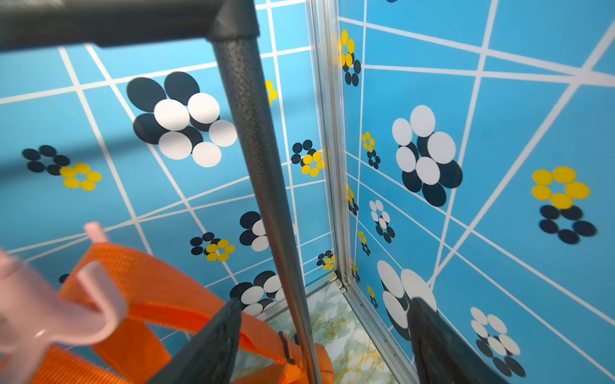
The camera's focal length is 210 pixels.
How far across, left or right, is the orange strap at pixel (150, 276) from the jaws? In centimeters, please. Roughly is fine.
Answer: Left: 9cm.
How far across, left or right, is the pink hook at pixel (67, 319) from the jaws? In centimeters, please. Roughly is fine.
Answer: Left: 10cm.
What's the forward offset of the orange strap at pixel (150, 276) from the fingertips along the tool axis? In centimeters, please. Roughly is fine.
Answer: 2cm.
